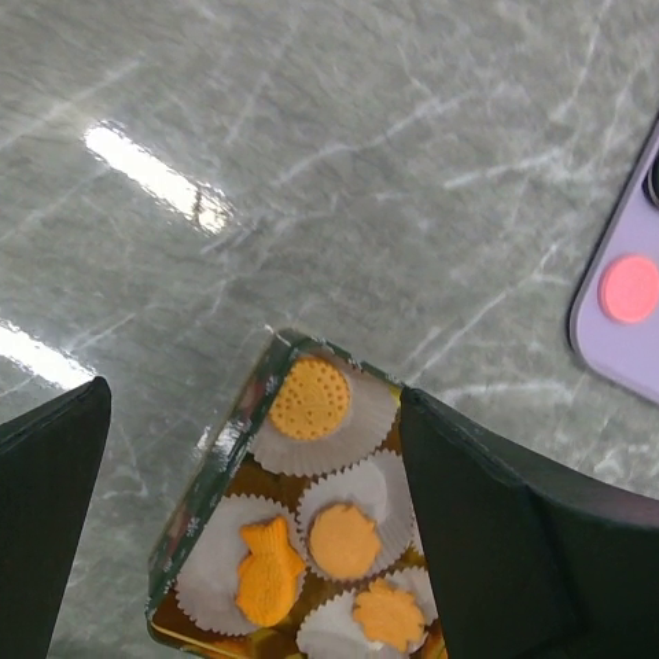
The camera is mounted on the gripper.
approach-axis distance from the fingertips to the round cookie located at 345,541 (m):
0.02
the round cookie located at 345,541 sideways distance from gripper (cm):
right: 5
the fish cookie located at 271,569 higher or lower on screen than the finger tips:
lower
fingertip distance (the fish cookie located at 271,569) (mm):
187
